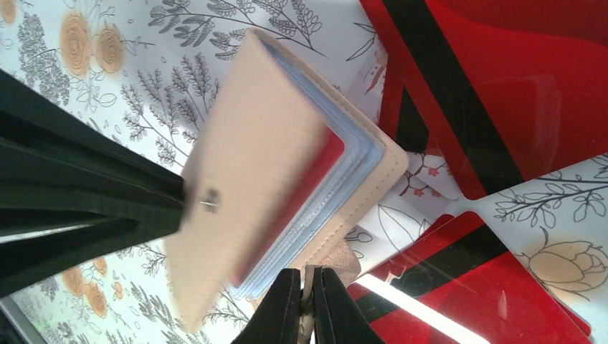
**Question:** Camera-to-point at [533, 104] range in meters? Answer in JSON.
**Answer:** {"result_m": 0.089}

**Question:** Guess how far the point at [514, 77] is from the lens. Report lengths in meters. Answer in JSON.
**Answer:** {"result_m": 0.090}

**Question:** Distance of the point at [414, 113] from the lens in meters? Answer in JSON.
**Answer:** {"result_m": 0.105}

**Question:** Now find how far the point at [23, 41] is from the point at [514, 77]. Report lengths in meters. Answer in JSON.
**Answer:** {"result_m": 0.335}

